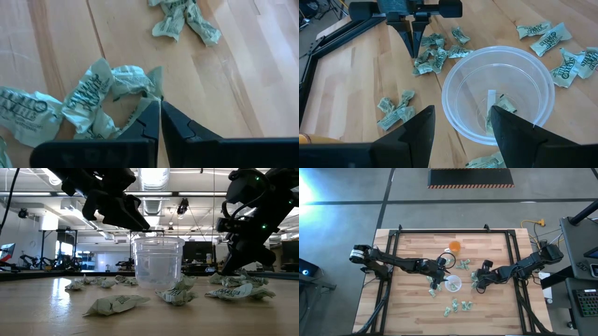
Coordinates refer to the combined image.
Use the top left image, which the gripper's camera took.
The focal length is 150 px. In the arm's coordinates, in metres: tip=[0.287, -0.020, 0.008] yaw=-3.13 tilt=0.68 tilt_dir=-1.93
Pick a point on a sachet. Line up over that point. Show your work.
Sachet: at (122, 89)
Where the gripper would land: (153, 111)
Gap right in the image ≈ -0.029 m
Gap up in the image ≈ 0.015 m
Image right, in the arm's axes = (cos(yaw), sin(yaw)) = (cos(-3.13), sin(-3.13)) = (-1.000, -0.012)
Image up, in the arm's axes = (-sin(yaw), cos(yaw)) = (0.012, -1.000)
Move = gap right × image right + gap up × image up = -0.029 × (-1.000, -0.012) + 0.015 × (0.012, -1.000) = (0.029, -0.015) m
Target = tip + move = (0.287, -0.020) + (0.029, -0.015) = (0.316, -0.035) m
Length of the move = √(0.029² + (-0.015)²) = 0.033 m
Lined up already (within 0.02 m)? 0.033 ≥ 0.02, so no
